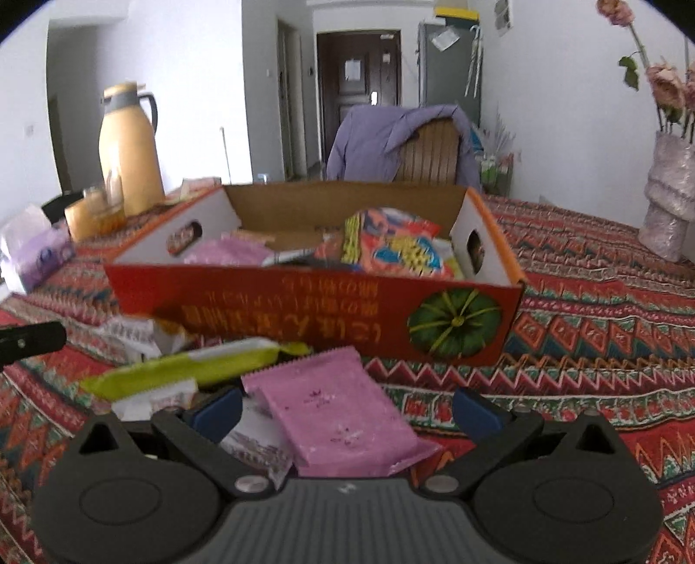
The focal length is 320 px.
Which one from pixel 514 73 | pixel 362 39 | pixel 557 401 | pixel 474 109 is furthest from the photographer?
pixel 362 39

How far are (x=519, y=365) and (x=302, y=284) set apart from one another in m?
0.16

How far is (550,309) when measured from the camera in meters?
0.27

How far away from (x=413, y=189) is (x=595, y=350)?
0.867 ft

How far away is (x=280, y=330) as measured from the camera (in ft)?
0.73

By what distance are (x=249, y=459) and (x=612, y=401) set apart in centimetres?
24.5

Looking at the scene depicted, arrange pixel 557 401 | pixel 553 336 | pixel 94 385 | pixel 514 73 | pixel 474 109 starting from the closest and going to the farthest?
pixel 94 385 < pixel 557 401 < pixel 553 336 < pixel 514 73 < pixel 474 109

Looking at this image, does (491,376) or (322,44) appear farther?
(322,44)

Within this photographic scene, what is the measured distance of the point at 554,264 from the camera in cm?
33.7

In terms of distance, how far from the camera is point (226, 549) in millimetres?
37

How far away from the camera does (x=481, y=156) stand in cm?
162.4

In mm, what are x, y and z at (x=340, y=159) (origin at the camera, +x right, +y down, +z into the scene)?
(-31, -576, 1109)

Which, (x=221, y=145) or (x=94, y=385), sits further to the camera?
(x=221, y=145)

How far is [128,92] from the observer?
0.44m

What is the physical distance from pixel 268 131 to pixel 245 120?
0.49 m

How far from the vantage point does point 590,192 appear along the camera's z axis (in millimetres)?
830

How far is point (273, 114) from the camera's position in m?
2.76

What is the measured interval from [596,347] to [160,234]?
43.1cm

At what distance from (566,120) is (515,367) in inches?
51.76

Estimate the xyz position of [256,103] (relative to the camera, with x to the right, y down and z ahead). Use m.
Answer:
(-0.829, -1.890, 2.377)

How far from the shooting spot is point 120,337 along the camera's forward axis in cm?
18.4

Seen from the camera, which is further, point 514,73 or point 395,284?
point 514,73

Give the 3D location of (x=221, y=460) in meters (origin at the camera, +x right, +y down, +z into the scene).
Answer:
(-0.028, 0.033, 0.063)
